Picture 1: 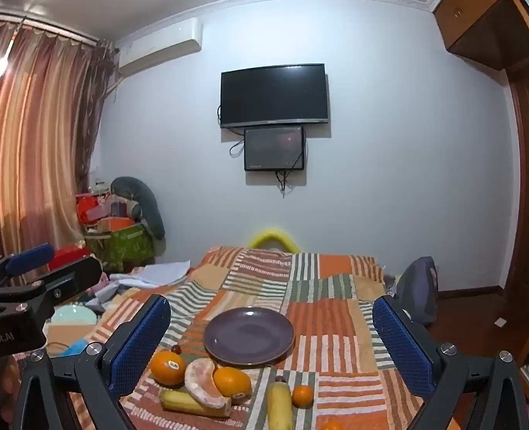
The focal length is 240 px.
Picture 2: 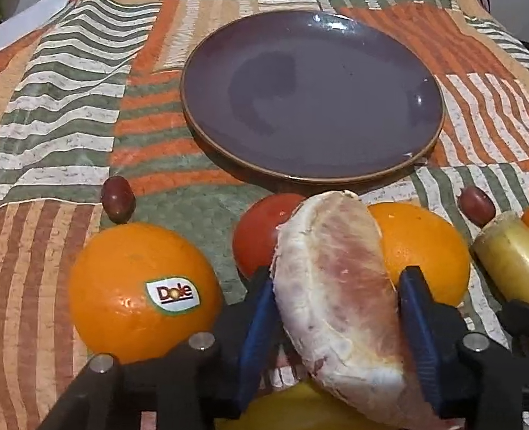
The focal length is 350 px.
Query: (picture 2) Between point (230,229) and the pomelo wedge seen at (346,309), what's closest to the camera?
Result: Of the pomelo wedge seen at (346,309) and point (230,229), the one nearer the lens is the pomelo wedge seen at (346,309).
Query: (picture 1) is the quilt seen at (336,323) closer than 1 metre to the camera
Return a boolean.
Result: true
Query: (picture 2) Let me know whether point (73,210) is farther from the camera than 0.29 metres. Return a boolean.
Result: false
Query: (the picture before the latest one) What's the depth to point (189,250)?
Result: The distance from the camera to point (189,250) is 1.82 metres.
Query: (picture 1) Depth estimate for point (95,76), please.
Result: The camera's distance to point (95,76) comes out to 1.58 metres.
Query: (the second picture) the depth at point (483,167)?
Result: The camera sees point (483,167) at a depth of 0.22 metres.
